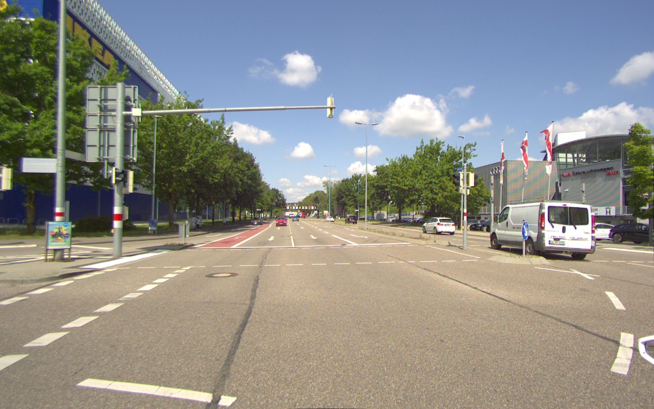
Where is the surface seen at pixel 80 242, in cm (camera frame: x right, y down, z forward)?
(-1551, 210, 2086)

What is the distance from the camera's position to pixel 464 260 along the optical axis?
11217 millimetres

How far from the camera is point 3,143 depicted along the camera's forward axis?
67.0ft

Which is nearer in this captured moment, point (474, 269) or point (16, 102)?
point (474, 269)

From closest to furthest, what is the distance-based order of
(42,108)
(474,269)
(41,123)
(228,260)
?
1. (474,269)
2. (228,260)
3. (41,123)
4. (42,108)

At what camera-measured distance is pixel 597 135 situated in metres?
42.4

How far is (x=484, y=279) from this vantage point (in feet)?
27.2

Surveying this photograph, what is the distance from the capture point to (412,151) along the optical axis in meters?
52.6

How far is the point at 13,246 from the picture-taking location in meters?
18.1

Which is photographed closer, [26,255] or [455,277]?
[455,277]

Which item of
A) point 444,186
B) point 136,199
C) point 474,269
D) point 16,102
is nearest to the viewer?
point 474,269

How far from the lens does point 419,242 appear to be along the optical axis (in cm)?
1712

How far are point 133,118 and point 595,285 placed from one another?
15.2 m

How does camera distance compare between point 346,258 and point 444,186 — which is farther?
point 444,186

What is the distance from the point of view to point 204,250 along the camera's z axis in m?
15.8

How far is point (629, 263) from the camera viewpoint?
431 inches

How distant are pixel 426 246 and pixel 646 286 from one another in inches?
345

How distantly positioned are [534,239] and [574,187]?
4310 cm

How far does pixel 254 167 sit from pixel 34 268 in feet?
183

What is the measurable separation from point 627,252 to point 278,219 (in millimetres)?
44739

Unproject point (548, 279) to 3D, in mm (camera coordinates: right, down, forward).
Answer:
(5345, 1694, 8198)

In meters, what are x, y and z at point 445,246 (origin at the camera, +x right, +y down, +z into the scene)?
(5.38, 1.75, 15.63)

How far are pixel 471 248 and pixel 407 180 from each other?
107 feet
